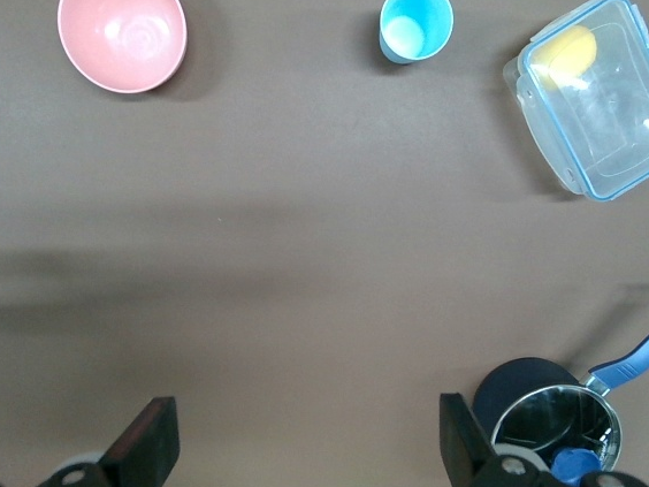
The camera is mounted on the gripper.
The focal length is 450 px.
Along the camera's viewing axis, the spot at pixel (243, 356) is 61.6 cm out.
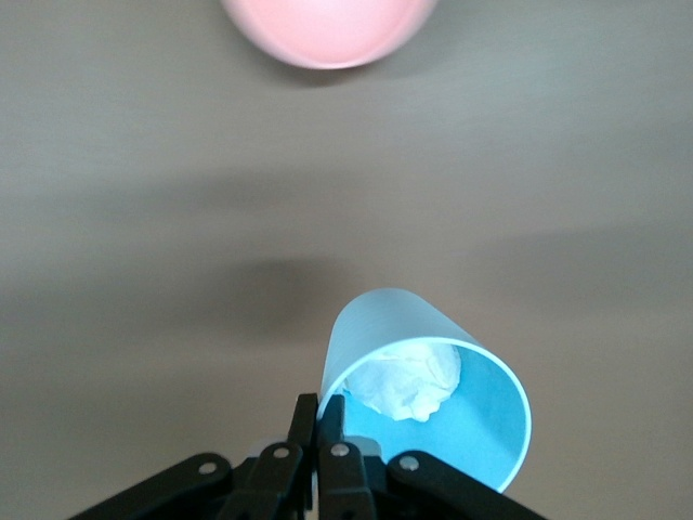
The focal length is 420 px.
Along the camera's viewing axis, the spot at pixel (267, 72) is 31.8 cm out.
